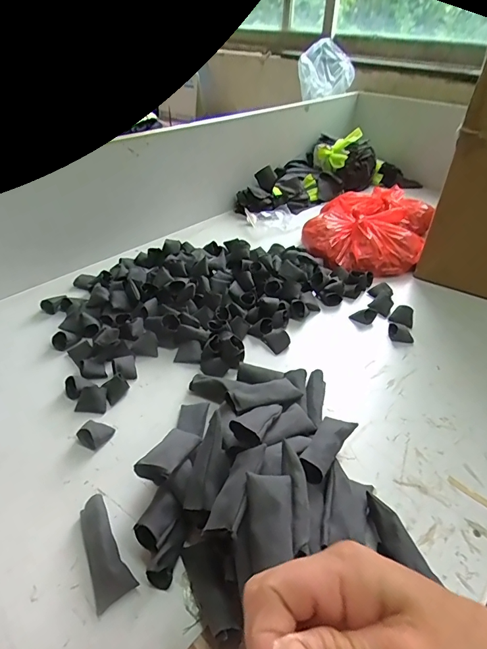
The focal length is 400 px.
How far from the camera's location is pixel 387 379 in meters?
0.647

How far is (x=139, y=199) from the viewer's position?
1150mm

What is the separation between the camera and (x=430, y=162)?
1.189m

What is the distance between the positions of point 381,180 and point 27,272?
1.078m

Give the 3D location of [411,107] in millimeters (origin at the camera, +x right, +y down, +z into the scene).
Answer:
(484, -624, 1156)

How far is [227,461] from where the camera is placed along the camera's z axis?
44.9cm

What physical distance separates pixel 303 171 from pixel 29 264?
0.838 m

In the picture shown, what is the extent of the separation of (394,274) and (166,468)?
0.675 metres

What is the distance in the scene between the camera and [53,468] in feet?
1.669

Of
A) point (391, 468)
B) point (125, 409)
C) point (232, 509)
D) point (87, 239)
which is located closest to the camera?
point (232, 509)

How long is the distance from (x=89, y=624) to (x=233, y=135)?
1.108 meters

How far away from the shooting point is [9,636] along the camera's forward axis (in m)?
0.371

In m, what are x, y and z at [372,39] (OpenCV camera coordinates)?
(0.452, -0.994, 1.404)

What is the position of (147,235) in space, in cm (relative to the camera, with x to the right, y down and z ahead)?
(-28.2, -26.3, 118.4)

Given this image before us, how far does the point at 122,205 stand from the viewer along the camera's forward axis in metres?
1.135

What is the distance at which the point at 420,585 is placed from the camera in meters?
0.162

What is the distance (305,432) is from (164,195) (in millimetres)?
890

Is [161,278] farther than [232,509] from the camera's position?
Yes

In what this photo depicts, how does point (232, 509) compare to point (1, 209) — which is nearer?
point (232, 509)

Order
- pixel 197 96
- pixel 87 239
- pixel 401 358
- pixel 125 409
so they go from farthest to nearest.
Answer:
pixel 197 96
pixel 87 239
pixel 401 358
pixel 125 409

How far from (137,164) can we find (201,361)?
719 millimetres

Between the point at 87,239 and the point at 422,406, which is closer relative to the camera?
the point at 422,406

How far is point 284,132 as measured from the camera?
3.925 ft
